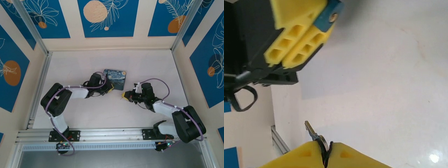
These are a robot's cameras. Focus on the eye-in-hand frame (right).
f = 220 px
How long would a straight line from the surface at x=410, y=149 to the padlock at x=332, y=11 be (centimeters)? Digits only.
12.0
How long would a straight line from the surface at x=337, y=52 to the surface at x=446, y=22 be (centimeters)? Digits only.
14.2
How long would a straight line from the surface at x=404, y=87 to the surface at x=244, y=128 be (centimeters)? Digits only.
68.6
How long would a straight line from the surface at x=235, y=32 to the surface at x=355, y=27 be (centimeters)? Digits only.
11.4
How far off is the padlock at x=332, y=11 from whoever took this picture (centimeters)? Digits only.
14.7
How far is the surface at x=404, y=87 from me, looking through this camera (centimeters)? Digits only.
17.0
